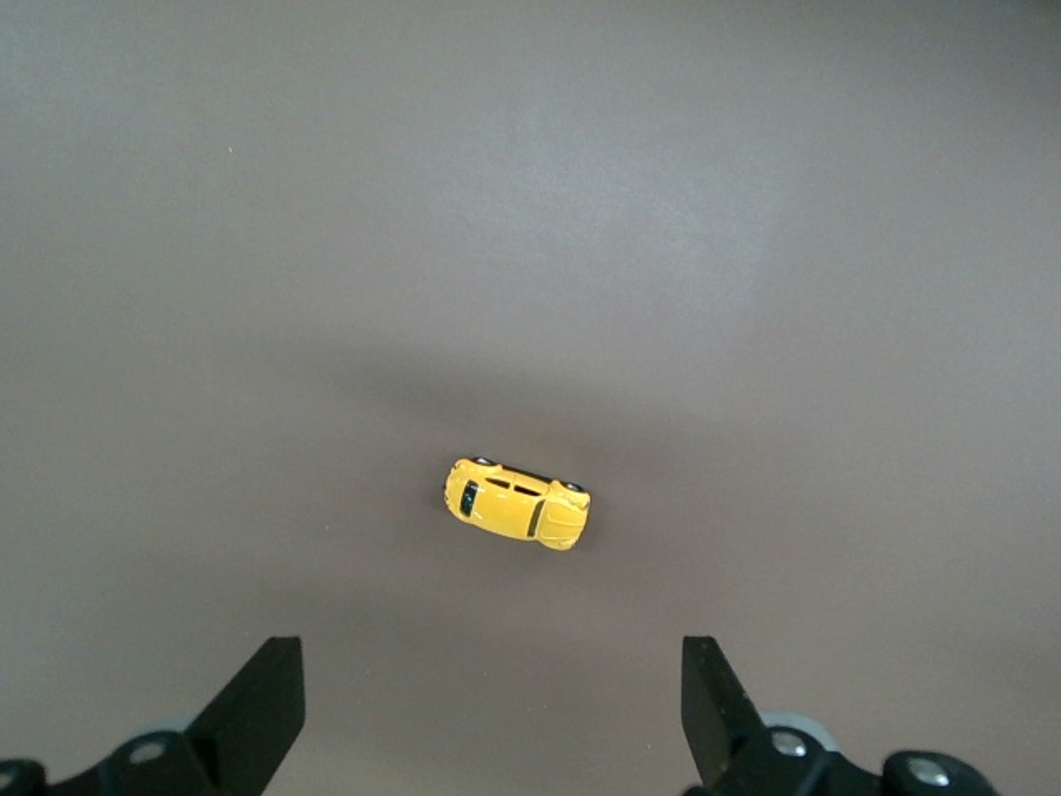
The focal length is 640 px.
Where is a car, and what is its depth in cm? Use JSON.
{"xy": [518, 504], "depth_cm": 45.1}
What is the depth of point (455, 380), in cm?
47.3
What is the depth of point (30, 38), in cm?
44.2
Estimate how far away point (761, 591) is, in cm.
49.1
